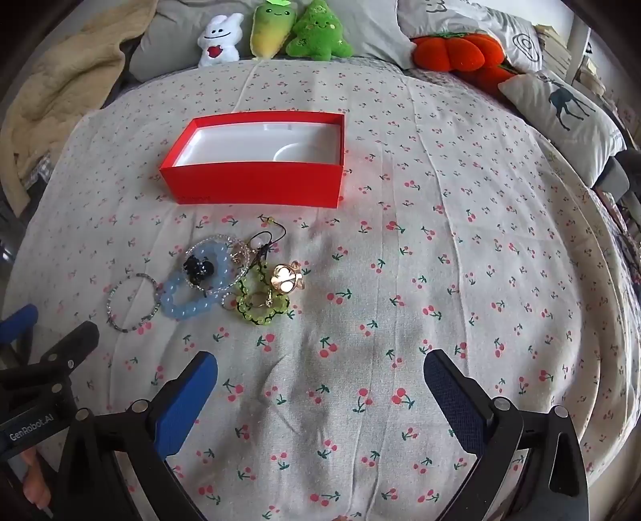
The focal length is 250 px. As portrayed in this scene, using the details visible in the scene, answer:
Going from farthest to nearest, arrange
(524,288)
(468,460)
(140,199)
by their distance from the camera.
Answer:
1. (140,199)
2. (524,288)
3. (468,460)

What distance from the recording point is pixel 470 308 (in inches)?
7.56

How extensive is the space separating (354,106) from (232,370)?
39.7 centimetres

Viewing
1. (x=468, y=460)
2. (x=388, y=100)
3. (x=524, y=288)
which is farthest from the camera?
(x=388, y=100)

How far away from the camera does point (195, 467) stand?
11.8 centimetres

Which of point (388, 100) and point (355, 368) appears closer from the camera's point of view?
point (355, 368)

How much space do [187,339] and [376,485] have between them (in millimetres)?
175

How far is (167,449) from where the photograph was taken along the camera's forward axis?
0.053 metres

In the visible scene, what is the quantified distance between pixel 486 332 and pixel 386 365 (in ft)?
0.340

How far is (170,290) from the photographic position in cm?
18.8

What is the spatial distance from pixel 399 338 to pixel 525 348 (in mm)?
143

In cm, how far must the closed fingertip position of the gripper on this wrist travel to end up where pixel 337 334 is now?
5.0

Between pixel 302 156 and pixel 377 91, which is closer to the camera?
pixel 302 156

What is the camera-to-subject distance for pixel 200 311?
0.181 m

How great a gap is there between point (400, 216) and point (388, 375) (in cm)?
15.2

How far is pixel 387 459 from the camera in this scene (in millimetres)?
133

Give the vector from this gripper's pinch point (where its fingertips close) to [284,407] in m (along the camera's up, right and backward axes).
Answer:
(-0.046, -0.026, -0.017)

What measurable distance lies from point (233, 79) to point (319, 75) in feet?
0.525

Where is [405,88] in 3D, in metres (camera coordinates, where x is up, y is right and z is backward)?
(0.363, 0.157, -0.339)

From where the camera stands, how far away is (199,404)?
8.0 centimetres

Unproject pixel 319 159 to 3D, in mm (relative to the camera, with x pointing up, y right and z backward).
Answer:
(118, -2, -218)

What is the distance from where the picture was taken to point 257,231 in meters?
0.216

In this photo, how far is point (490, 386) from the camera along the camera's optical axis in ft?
0.522

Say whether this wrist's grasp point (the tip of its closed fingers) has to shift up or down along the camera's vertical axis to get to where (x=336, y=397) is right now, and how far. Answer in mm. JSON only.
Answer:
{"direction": "down", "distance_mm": 40}

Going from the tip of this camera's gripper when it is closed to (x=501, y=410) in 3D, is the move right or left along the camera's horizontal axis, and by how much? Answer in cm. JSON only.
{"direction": "right", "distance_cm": 5.7}

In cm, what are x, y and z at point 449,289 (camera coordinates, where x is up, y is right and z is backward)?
(-0.7, 11.4, -20.0)

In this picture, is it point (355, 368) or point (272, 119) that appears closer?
point (355, 368)
